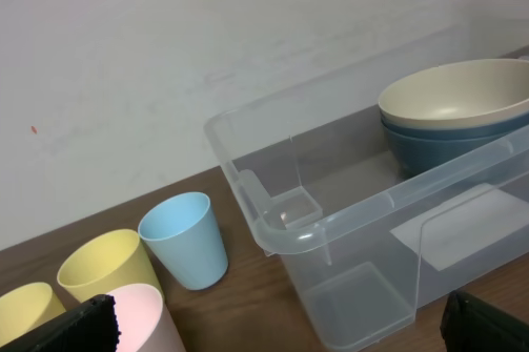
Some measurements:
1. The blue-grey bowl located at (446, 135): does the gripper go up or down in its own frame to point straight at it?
down
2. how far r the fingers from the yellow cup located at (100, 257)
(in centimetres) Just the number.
30.7
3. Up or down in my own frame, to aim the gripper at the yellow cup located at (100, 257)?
down
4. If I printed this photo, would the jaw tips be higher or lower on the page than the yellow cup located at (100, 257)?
lower
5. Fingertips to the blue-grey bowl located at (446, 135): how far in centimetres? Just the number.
29.5
